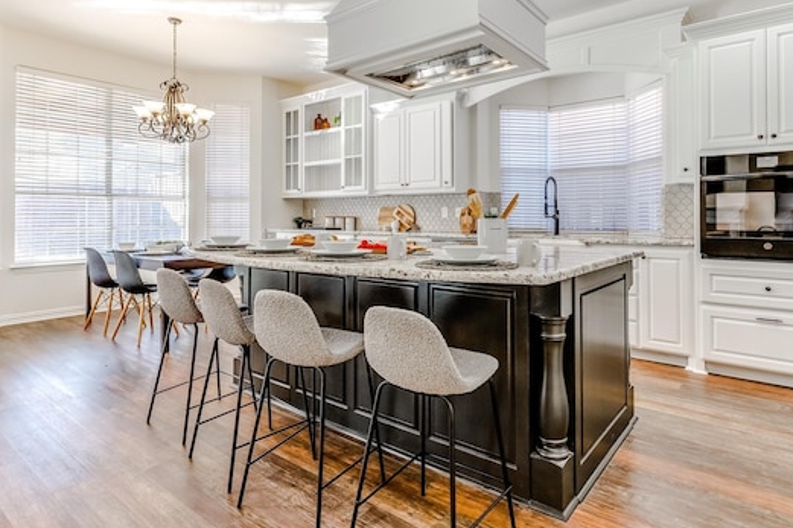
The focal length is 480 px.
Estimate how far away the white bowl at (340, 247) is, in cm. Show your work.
Opposite edges: (317, 246), (357, 245)
Actual size ≈ 20.4 cm
Size in pixels = √((357 - 317)² + (246 - 245)²) = 40 px
Depth = focal length × actual size / size in pixels = 480 × 20.4 / 40 = 244.8 cm
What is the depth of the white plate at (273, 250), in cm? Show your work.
Opposite edges: (247, 250), (300, 249)
Actual size ≈ 31.0 cm
Size in pixels = √((300 - 247)² + (250 - 249)²) = 53 px
Depth = focal length × actual size / size in pixels = 480 × 31.0 / 53 = 280.8 cm
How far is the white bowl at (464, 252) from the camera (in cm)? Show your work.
Opposite edges: (443, 252), (486, 253)
Actual size ≈ 18.2 cm
Size in pixels = √((486 - 443)² + (253 - 252)²) = 43 px
Depth = focal length × actual size / size in pixels = 480 × 18.2 / 43 = 203.2 cm
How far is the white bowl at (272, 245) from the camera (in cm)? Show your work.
Opposite edges: (258, 245), (290, 244)
Actual size ≈ 18.6 cm
Size in pixels = √((290 - 258)² + (245 - 244)²) = 32 px
Depth = focal length × actual size / size in pixels = 480 × 18.6 / 32 = 279.0 cm
